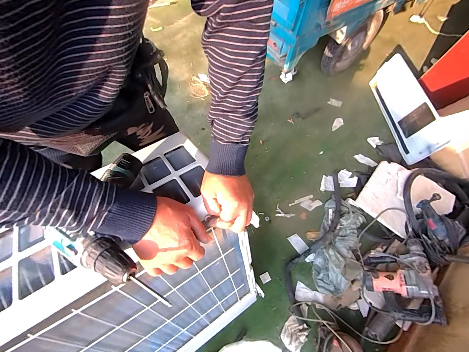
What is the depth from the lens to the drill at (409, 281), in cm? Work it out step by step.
Opposite edges: (408, 238), (438, 324)
True size across the view ≈ 39.5 cm
Size in pixels = √((438 - 408)² + (324 - 238)²) = 91 px
Focal length ≈ 230 px
Depth = focal length · true size / size in pixels = 230 · 39.5 / 91 = 99.8 cm
